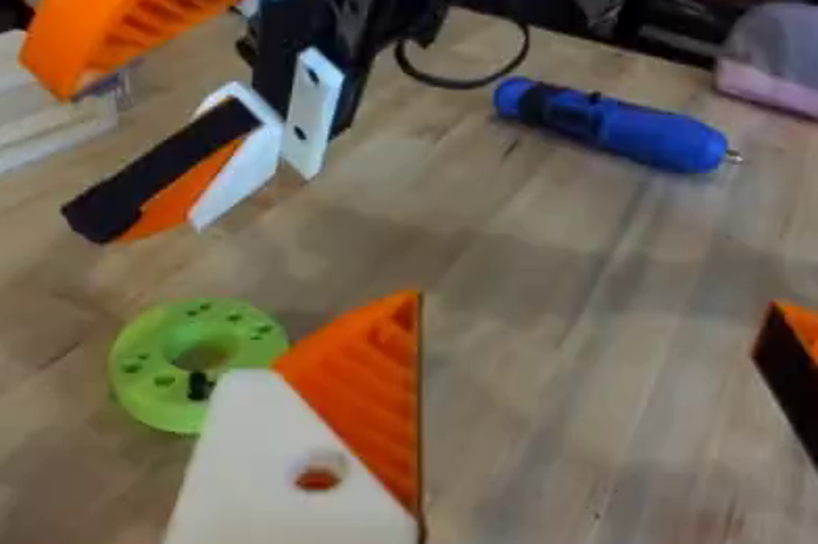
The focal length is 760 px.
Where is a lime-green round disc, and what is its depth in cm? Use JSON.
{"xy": [211, 336], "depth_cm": 40.9}
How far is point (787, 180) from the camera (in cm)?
66.2
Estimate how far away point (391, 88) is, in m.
0.745
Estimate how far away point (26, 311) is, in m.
0.429
